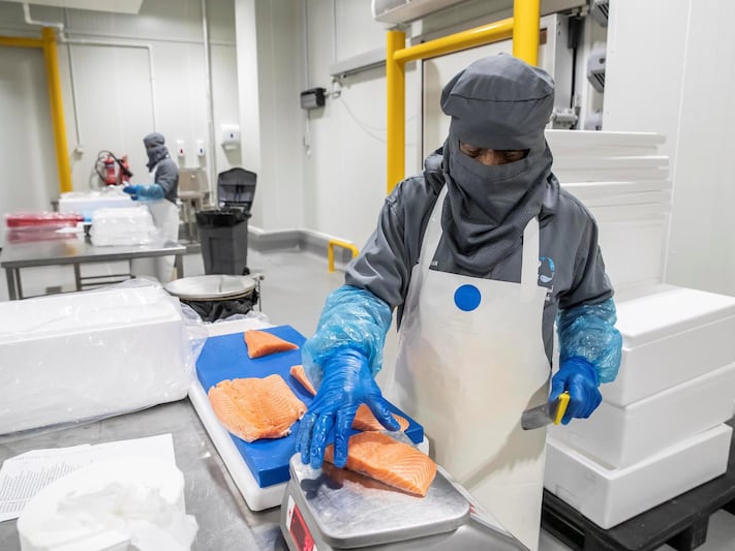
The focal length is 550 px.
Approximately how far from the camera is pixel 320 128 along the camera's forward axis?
680 centimetres

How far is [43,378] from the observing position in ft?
4.17

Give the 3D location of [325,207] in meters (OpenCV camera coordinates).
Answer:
(-0.53, -0.85, 6.83)

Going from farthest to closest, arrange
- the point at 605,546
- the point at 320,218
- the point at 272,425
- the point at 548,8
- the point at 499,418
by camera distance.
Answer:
the point at 320,218 → the point at 548,8 → the point at 605,546 → the point at 499,418 → the point at 272,425

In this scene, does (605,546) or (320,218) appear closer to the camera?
(605,546)

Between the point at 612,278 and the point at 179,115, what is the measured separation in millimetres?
7405

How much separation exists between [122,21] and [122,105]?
1117 mm

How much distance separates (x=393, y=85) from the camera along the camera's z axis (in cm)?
427

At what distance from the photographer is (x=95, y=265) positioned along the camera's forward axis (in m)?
6.69

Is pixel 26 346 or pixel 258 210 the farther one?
pixel 258 210

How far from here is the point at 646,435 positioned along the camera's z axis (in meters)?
1.78

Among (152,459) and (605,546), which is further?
(605,546)

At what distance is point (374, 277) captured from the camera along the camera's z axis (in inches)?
50.4

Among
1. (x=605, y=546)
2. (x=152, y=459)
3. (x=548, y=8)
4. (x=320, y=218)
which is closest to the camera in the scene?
(x=152, y=459)

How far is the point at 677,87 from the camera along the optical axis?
2372 millimetres

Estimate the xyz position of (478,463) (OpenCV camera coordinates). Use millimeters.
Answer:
(285, 484, 1409)

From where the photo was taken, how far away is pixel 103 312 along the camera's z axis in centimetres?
141

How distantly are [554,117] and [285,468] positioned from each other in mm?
2587

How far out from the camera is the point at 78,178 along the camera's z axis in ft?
25.1

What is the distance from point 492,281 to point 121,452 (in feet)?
2.97

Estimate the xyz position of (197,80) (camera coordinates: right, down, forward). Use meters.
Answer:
(-2.48, -2.86, 8.03)

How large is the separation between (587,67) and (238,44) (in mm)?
5679

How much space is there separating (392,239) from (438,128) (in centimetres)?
315
